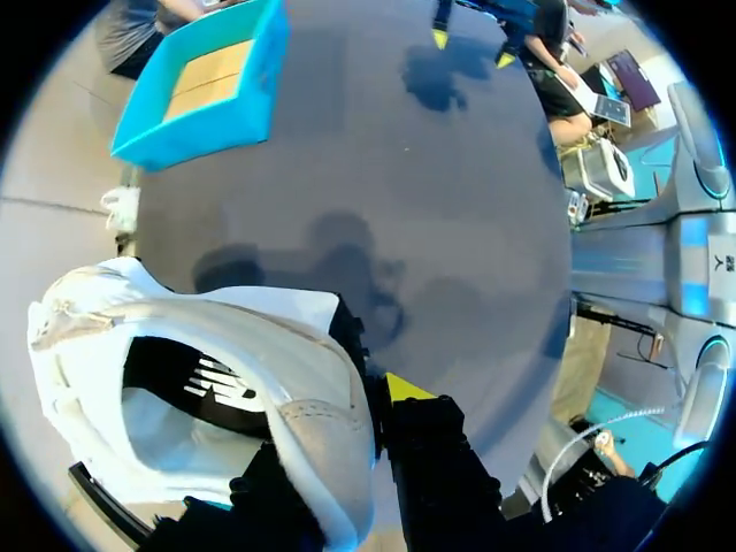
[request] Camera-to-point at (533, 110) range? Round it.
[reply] 0.38 m
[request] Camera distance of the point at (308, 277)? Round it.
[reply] 0.38 m
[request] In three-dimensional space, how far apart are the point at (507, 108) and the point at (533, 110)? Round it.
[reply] 0.10 m
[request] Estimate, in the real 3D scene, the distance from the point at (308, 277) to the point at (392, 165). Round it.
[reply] 0.23 m
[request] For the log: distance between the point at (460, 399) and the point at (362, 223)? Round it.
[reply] 0.38 m
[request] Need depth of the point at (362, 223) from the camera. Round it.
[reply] 0.38 m
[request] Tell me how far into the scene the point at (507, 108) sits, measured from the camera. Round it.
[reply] 0.38 m
